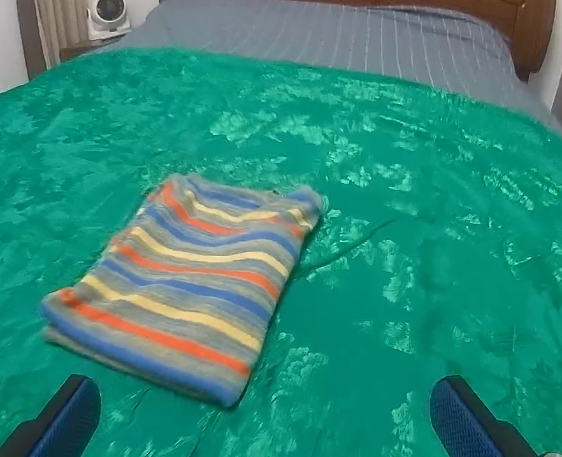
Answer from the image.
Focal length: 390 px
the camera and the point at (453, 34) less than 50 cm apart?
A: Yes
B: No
B
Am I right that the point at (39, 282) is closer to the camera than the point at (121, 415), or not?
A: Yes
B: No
B
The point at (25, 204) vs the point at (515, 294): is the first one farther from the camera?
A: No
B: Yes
B
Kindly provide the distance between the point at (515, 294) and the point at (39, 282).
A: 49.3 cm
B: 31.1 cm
A
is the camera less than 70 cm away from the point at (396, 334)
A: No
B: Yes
B
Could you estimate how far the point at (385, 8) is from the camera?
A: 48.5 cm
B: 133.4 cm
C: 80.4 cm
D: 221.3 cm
B
